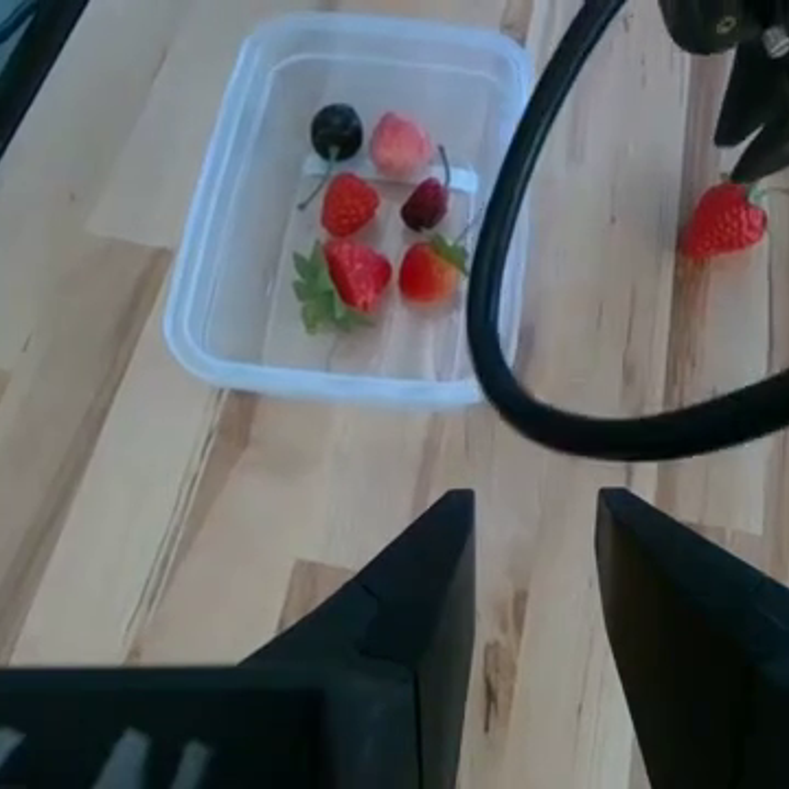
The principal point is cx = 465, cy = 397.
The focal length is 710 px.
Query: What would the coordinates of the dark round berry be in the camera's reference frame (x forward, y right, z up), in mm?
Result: (321, -61, 122)
